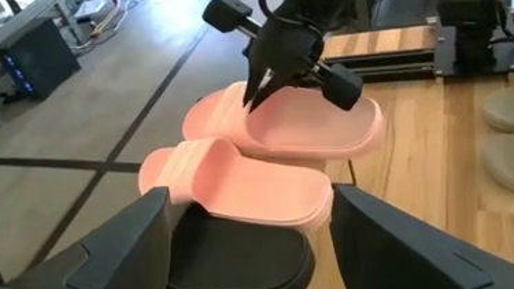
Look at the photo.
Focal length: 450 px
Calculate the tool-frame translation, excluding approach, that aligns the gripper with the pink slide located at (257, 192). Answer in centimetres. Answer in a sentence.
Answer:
It's 3.6 centimeters right and 17.3 centimeters down in the gripper's frame.
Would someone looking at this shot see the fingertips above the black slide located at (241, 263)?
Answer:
Yes.
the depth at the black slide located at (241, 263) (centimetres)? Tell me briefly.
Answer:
Looks like 41.0 centimeters.
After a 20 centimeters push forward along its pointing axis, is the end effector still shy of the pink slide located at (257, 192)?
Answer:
Yes.
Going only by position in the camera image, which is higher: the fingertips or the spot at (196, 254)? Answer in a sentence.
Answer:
The fingertips are higher in the camera image.
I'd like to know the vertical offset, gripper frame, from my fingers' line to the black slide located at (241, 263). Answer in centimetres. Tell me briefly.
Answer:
The black slide located at (241, 263) is 20.2 centimeters down.
